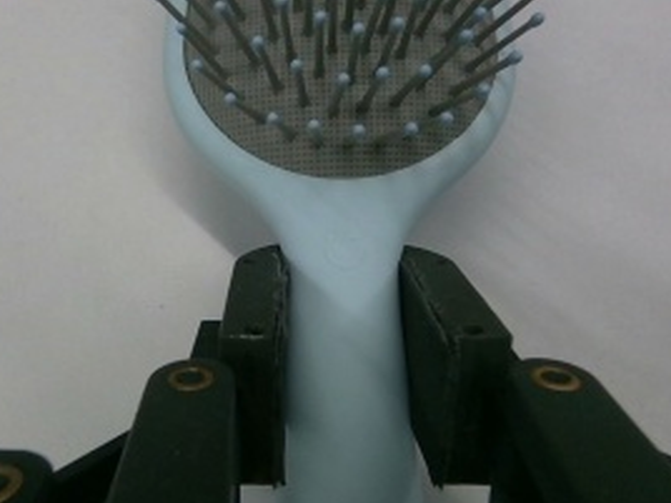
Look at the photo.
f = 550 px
Could you estimate how far the handle @ 344,371 is from the camera in centimetres? Leave out the unit. 8.4
Please compare the surface at 381,381 and the surface at 136,161 and say which is nearer to the camera. surface at 381,381
What is the distance between the camera and the surface at 414,83 in centimetres? Leave out the unit. 8.8
Find the real distance, not the image one, between the surface at 414,83 and the handle @ 344,371. Report lengths in centimetres. Leave out the unit. 4.7
